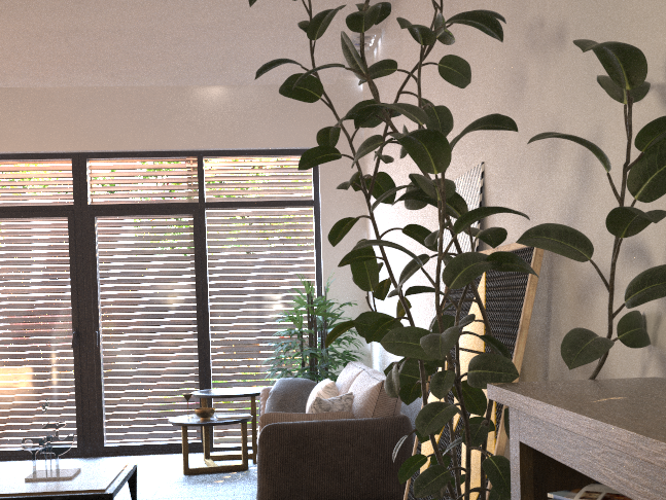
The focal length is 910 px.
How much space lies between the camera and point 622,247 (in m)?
2.62

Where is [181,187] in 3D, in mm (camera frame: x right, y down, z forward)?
(-1464, -595, 8939)

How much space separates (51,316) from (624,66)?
7517 mm

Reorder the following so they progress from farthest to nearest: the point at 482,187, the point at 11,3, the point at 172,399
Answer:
the point at 172,399
the point at 11,3
the point at 482,187

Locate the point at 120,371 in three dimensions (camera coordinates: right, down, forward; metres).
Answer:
(-2.06, 1.18, 8.78)

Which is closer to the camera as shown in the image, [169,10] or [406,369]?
[406,369]

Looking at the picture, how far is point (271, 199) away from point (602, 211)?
21.0ft

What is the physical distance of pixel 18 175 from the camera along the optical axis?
348 inches

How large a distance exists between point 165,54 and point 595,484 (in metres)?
6.08

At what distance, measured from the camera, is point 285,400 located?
7.12 metres

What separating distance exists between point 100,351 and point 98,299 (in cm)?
49

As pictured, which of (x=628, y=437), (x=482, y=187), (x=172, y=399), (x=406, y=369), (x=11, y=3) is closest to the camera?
(x=628, y=437)

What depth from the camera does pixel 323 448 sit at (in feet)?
17.6

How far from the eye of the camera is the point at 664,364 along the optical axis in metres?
2.34

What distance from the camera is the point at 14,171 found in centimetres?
883

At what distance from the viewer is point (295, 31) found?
6948 mm

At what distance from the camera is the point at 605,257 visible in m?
2.74

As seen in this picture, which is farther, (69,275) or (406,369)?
(69,275)

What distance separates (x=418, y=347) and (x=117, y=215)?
677 cm

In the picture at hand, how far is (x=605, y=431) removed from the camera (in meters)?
1.50

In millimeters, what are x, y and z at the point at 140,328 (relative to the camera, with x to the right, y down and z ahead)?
(-1866, 764, 8819)

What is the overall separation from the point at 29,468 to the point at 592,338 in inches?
201

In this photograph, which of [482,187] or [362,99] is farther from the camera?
[362,99]
